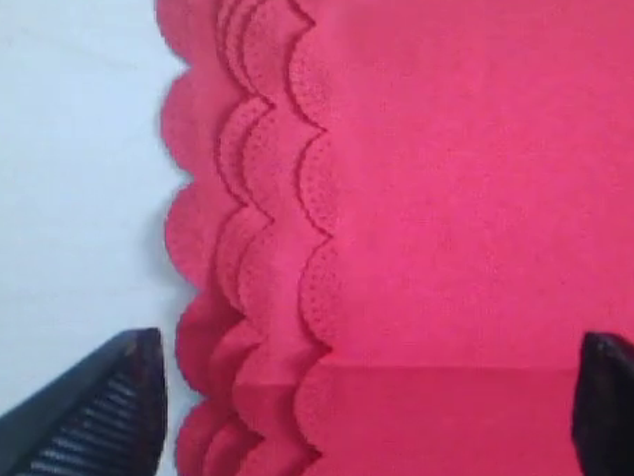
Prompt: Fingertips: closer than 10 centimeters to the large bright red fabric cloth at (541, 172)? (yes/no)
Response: no

